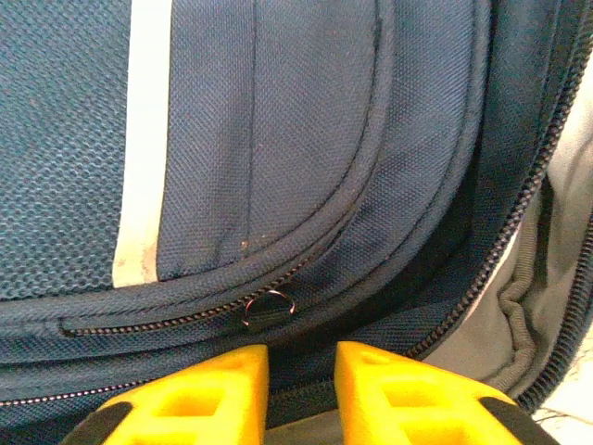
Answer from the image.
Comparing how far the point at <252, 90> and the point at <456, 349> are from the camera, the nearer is the point at <252, 90>.
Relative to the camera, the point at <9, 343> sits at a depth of 3.2 inches.
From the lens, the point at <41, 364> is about 3.4 inches away.
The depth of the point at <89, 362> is 3.5 inches.
